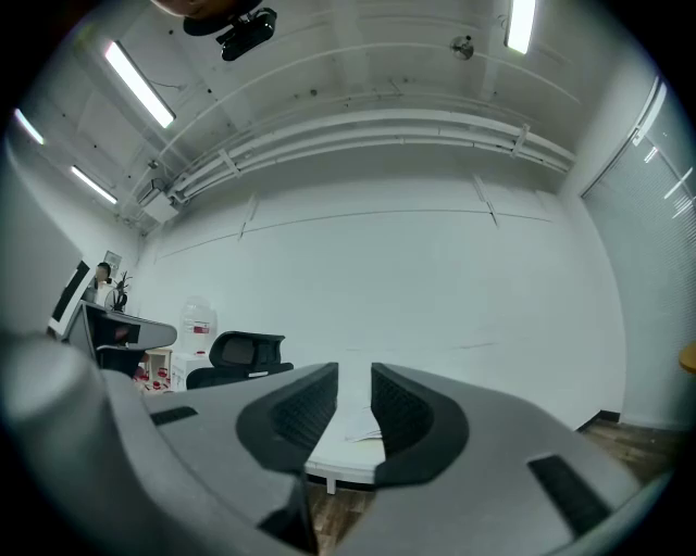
Give me the depth of the spot at (365,432). A rough figure will do.

81 cm

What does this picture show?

A fisheye view from a gripper with grey and black jaws shows an office-like room with a large white wall, pipes and strip lights overhead, a black chair and a desk area on the left.

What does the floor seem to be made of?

The floor seems to be made of wood or wood-look planks.

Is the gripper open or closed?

The gripper is open, with a gap between its two jaws.

